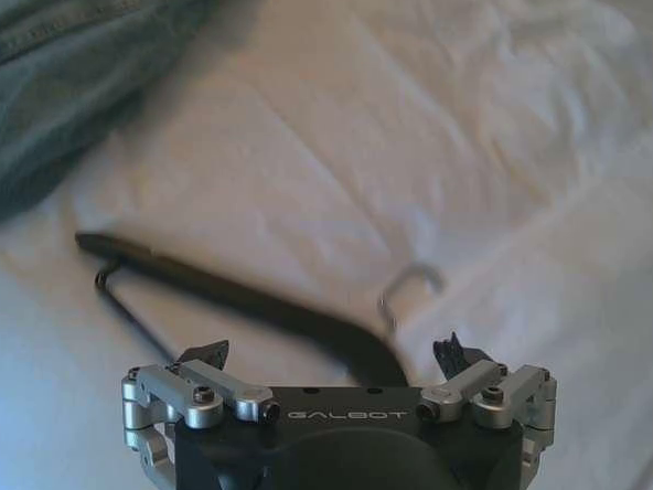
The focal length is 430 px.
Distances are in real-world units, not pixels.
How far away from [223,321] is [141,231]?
0.323 feet

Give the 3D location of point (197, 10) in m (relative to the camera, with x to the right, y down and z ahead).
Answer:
(-0.127, -0.232, 0.421)

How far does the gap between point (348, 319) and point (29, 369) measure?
0.236m

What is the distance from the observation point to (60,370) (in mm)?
286

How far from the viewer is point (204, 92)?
1.328 feet

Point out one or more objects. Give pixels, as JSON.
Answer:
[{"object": "clothes hanger", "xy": [239, 291]}]

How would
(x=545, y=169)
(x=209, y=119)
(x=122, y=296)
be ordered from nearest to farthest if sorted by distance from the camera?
(x=122, y=296) < (x=209, y=119) < (x=545, y=169)

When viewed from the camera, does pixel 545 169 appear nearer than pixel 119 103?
No

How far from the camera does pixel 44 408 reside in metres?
0.279

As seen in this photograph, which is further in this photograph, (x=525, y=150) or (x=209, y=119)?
(x=525, y=150)

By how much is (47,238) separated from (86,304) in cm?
6.2

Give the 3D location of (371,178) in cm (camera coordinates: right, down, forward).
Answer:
(4.3, -6.4, 41.7)

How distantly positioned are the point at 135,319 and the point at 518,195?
394mm

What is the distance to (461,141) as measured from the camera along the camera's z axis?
1.544ft

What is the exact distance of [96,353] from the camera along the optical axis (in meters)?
0.292

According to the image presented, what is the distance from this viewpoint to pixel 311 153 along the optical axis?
0.410 meters

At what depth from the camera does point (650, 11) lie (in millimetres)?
743

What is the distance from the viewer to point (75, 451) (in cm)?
27.0
